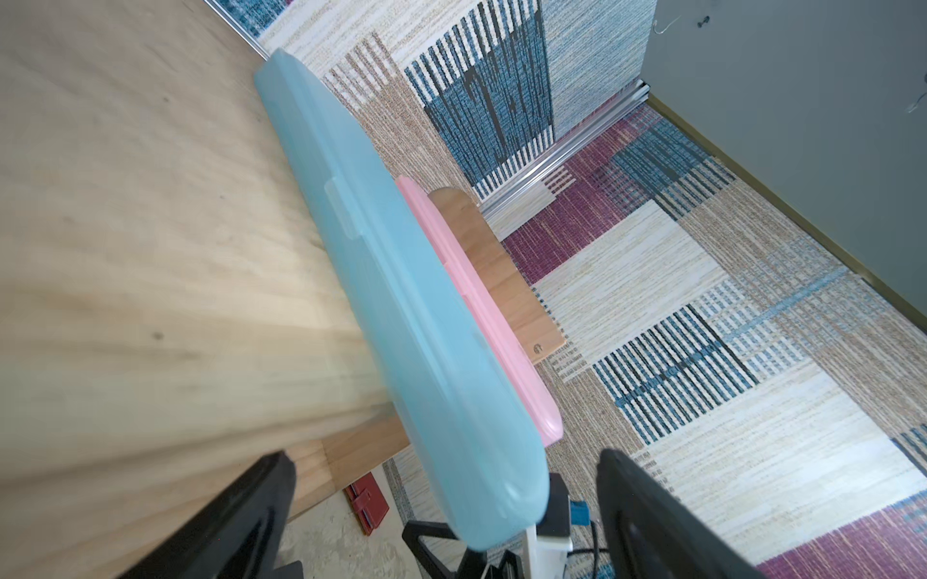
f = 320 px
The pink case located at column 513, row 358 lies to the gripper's right.
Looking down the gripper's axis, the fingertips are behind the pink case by nine centimetres.
